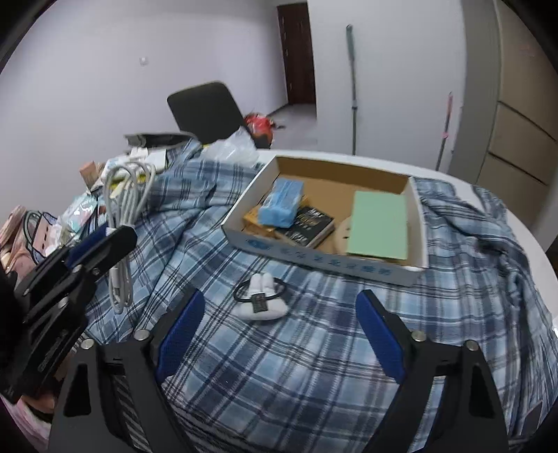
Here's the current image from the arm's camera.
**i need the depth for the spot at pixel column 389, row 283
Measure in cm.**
21.9 centimeters, roughly.

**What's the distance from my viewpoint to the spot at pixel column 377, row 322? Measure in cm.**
Roughly 8.3 centimeters.

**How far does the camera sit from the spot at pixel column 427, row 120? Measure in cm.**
The depth is 92.7 centimeters.

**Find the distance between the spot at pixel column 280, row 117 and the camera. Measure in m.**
That's 3.124 meters.

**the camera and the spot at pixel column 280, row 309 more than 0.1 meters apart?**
Yes

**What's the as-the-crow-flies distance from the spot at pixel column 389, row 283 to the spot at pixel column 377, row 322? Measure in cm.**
I get 16.2 centimeters.

